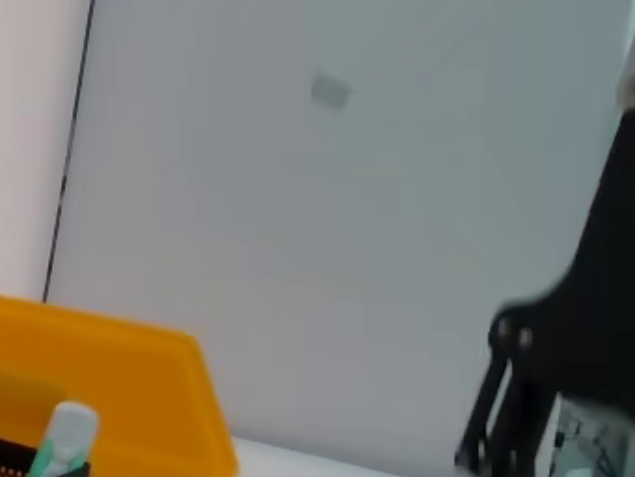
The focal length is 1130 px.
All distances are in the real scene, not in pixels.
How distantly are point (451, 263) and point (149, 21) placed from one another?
0.293m

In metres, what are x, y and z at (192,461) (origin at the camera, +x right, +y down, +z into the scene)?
(-0.061, 0.108, 0.563)

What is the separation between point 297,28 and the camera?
835 mm

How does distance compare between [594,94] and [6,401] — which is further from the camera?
[594,94]

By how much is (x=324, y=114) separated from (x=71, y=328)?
31.8 cm

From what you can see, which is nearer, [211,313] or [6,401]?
[6,401]

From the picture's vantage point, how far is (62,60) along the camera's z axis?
0.849 m

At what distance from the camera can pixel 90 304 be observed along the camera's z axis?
0.884 meters

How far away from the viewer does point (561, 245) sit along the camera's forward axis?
2.622 feet

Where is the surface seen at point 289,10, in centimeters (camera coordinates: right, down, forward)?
(-2.1, -16.9, 83.5)

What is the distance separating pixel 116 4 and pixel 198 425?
1.369 feet

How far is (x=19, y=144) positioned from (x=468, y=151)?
32.1 centimetres

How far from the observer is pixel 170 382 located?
1.855 ft

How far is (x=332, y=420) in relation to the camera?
84.3 cm

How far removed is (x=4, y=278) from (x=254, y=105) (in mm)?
221

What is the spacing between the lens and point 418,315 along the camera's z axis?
825 millimetres

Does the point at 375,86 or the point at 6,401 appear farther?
the point at 375,86

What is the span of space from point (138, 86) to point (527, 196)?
0.305 meters

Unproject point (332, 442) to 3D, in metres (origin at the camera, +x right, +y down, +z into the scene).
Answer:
(0.011, 0.150, 0.843)

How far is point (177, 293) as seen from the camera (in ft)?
2.845

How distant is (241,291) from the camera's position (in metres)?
0.855
